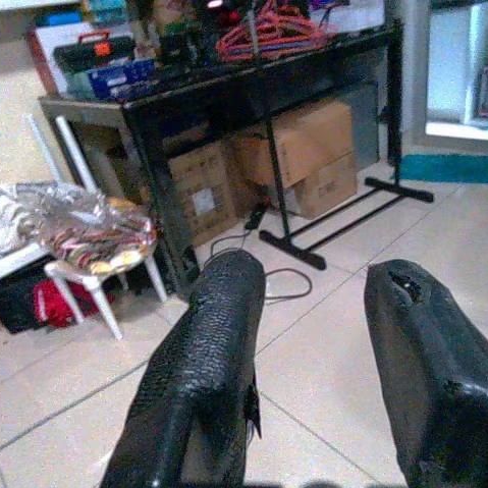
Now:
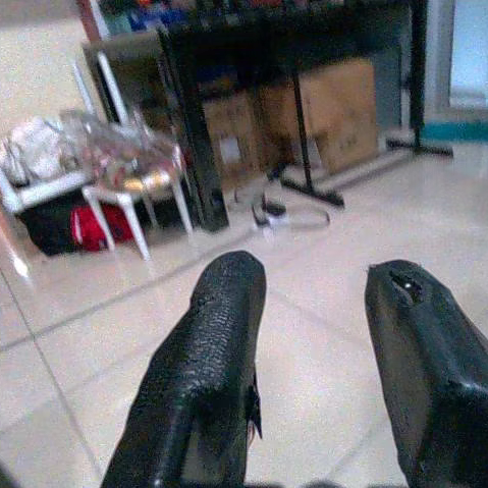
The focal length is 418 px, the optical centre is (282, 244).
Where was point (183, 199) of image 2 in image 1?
[156, 267]
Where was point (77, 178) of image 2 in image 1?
[39, 251]
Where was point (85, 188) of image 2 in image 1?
[48, 266]
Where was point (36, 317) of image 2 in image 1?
out of view
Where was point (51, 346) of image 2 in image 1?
[16, 464]
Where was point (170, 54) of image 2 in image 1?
[134, 128]
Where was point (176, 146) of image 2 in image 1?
[146, 220]
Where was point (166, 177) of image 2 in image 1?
[136, 256]
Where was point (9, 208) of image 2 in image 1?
out of view
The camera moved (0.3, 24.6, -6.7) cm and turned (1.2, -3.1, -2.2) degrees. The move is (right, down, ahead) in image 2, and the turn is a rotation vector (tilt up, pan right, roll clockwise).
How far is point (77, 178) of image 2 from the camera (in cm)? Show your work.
Match in image 1: (39, 251)
Lens distortion: small
With the camera's turn undone = (39, 251) rotated by (-1.2, 3.1, 2.2) degrees = (68, 251)
Disparity in y = 251 - 178 = 73 px
Pixels from centre = 251 - 244 = 7 px
Depth = (focal length · move down - pixels from centre · move ahead) / disparity = (418 · 24.6 - 7 · (-6.7)) / 73 = (10282.8 - (-46.9)) / 73 = 10329.7 / 73 = 141.5 cm
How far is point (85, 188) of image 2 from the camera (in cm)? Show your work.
Match in image 1: (48, 266)
Lens distortion: small
With the camera's turn undone = (48, 266) rotated by (-1.2, 3.1, 2.2) degrees = (76, 266)
Disparity in y = 266 - 188 = 78 px
Pixels from centre = 266 - 244 = 22 px
Depth = (focal length · move down - pixels from centre · move ahead) / disparity = (418 · 24.6 - 22 · (-6.7)) / 78 = (10282.8 - (-147.4)) / 78 = 10430.2 / 78 = 133.7 cm
